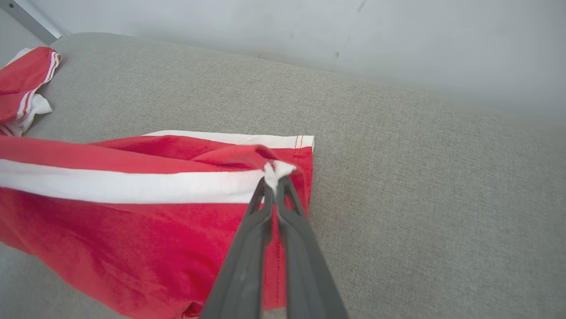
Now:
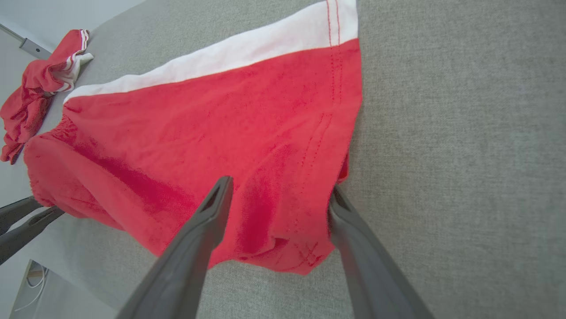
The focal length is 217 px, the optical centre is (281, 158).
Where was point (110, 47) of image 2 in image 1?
[73, 110]
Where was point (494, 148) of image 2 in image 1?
out of view
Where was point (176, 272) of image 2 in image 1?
on the gripper
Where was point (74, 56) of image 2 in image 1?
[32, 97]
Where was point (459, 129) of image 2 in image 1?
out of view
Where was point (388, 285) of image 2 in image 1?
on the gripper
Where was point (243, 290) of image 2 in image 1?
out of view
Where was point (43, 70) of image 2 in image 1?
out of view
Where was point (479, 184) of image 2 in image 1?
out of view
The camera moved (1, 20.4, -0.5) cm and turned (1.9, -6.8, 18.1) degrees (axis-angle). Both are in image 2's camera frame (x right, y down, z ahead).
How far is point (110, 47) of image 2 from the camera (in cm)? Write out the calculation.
Same point in image 1: (73, 110)
Lens distortion: too large to triangulate
Depth by eye ≈ 32.6 cm
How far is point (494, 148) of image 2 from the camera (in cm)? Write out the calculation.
Same point in image 1: out of view, so can't triangulate
Depth by eye ≈ 10.3 cm
